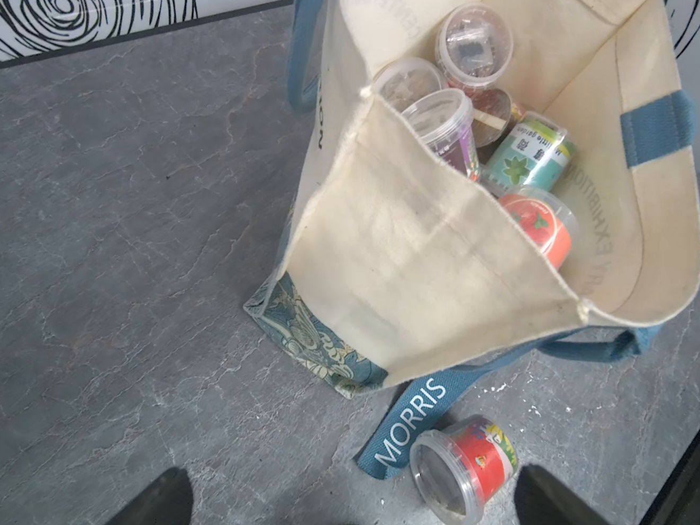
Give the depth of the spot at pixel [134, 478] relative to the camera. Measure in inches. Approximately 10.3 inches.
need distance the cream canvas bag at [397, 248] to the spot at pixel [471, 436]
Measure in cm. Approximately 19.4 centimetres.
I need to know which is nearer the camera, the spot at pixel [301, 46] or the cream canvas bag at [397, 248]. The cream canvas bag at [397, 248].
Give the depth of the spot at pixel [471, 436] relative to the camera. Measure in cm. Approximately 28.0 centimetres.
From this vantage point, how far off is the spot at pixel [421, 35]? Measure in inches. Approximately 13.1 inches.
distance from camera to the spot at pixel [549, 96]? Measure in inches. Approximately 13.4 inches.
